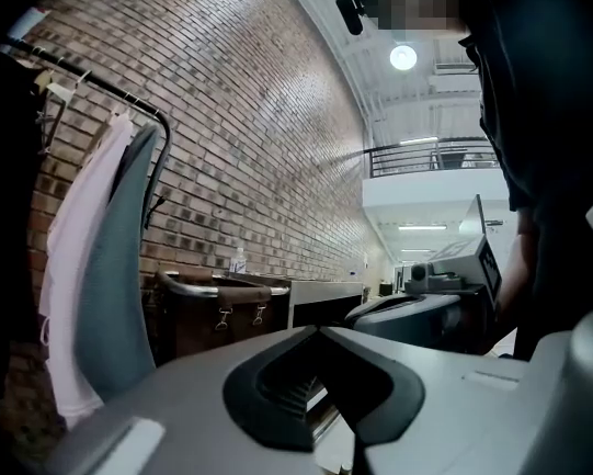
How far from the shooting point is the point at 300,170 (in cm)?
141.0

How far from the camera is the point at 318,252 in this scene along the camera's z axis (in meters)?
1.620

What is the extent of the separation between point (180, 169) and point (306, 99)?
160.3 centimetres

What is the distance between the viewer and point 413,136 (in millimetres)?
3651

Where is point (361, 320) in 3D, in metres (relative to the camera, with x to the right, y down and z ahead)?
(0.050, 0.066, 0.115)

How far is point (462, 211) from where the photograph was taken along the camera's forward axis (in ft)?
7.414

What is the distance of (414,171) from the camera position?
254.9cm

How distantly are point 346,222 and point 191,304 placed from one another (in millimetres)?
2268

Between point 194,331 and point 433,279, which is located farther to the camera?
point 194,331

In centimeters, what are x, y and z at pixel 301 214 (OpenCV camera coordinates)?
(4.5, -19.8, 141.2)

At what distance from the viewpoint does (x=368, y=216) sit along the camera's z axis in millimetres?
3521

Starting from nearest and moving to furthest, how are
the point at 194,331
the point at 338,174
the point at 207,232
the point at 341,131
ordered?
the point at 194,331, the point at 207,232, the point at 338,174, the point at 341,131

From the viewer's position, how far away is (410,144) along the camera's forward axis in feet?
9.548

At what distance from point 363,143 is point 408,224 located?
2306 millimetres

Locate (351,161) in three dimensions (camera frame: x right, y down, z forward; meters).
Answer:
(0.907, -1.309, 2.612)

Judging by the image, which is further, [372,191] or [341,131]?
[372,191]

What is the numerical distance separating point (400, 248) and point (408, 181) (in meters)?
3.140

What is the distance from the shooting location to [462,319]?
10.3cm

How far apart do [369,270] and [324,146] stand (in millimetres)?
2938

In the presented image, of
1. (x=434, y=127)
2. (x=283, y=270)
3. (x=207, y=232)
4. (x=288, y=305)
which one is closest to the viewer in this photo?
(x=288, y=305)

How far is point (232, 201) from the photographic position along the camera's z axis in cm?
87.8

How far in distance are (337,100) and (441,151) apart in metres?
2.289

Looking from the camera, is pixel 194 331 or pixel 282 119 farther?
pixel 282 119
